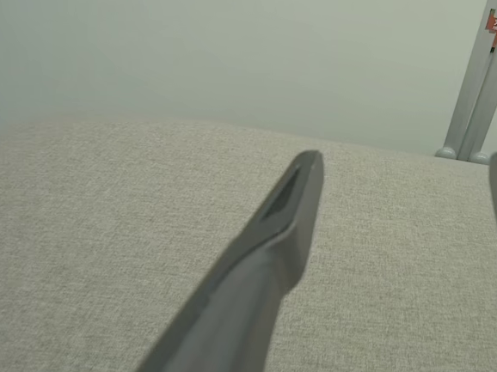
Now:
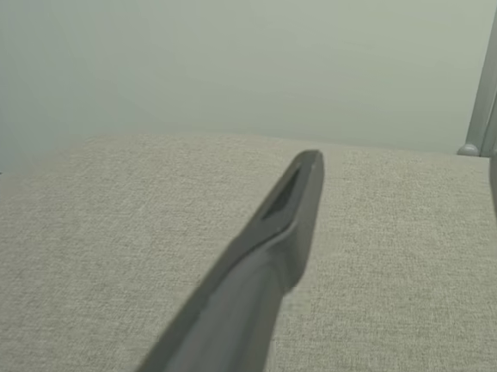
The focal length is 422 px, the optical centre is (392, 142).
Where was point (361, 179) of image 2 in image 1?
[338, 174]
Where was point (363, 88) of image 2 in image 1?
[345, 84]
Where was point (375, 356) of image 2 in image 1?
[342, 354]
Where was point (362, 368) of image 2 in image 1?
[328, 366]
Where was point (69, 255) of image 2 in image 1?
[27, 235]
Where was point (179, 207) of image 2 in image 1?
[147, 192]
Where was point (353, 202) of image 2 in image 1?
[329, 197]
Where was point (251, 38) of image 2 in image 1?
[234, 25]
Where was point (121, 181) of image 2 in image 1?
[88, 162]
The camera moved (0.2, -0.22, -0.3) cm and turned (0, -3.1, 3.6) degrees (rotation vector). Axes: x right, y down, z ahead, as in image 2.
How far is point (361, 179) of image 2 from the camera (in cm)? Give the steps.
Same point in image 1: (338, 174)
Lens distortion: small
Without the rotation = (338, 174) rotated by (0, 3.1, -3.6) degrees = (363, 176)
Disparity in y = 176 − 179 = -3 px, too small to triangulate
Estimated depth ≈ 39.2 cm
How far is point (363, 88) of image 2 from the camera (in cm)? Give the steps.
Same point in image 1: (345, 84)
Lens distortion: small
Without the rotation = (345, 84) rotated by (0, 3.1, -3.6) degrees = (364, 87)
Disparity in x = 364 − 363 = 1 px, too small to triangulate
Estimated depth ≈ 73.4 cm
